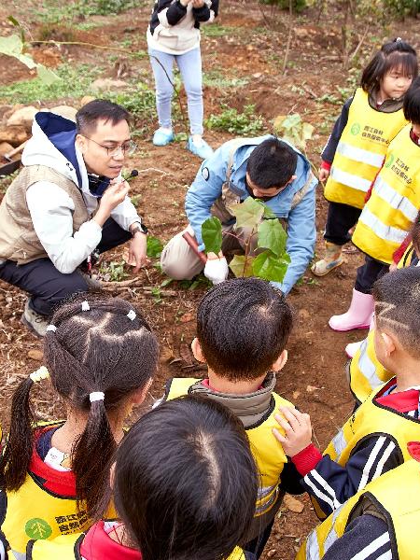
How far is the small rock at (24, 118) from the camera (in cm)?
562.1
